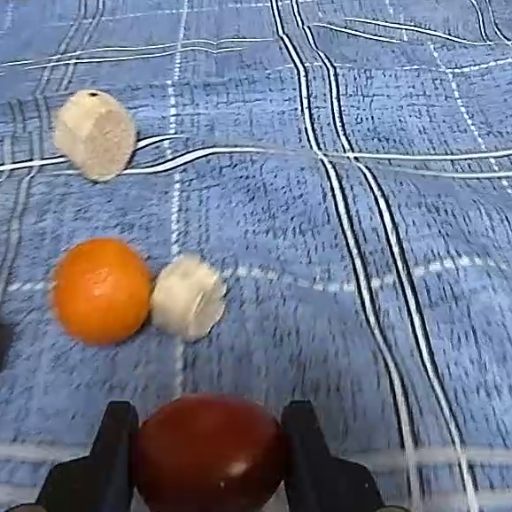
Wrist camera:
Could you tell me the width of the big orange at (101, 294) in centimeters?
Answer: 3.3 cm
The blue checked cloth at (460, 243) and the big orange at (101, 294): distance in centimeters?
Answer: 12.9 cm
